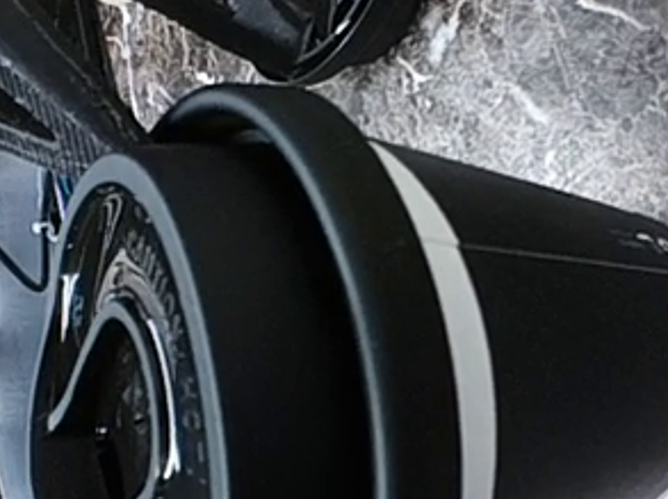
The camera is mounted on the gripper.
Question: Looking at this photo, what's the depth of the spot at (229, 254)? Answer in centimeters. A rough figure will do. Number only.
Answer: 8

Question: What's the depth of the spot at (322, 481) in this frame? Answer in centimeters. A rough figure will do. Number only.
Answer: 7

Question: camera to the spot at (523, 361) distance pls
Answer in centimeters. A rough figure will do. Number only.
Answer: 9

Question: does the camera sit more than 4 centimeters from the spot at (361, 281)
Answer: yep

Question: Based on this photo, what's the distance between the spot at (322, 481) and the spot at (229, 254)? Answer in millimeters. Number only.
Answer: 24

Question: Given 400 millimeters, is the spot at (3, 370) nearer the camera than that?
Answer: nope

